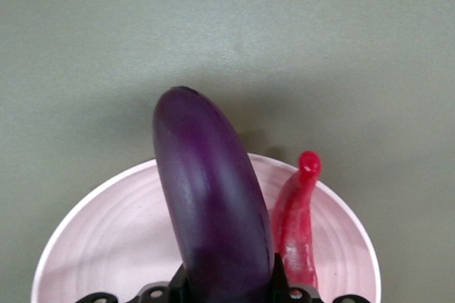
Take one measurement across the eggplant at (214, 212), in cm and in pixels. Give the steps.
Actual size ~ 3.4 cm
Opposite edges: (172, 222), (264, 202)
Size in the image = sqrt((264 - 172)**2 + (222 - 202)**2) = 94 px
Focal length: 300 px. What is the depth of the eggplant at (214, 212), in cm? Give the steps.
Depth = focal length * actual size / size in the image = 300 * 3.4 / 94 = 10.9 cm
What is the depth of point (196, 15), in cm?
16.0
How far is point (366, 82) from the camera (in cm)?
17.8
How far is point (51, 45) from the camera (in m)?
0.157
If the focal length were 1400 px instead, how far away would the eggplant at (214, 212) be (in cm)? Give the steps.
Depth = focal length * actual size / size in the image = 1400 * 3.4 / 94 = 50.6 cm
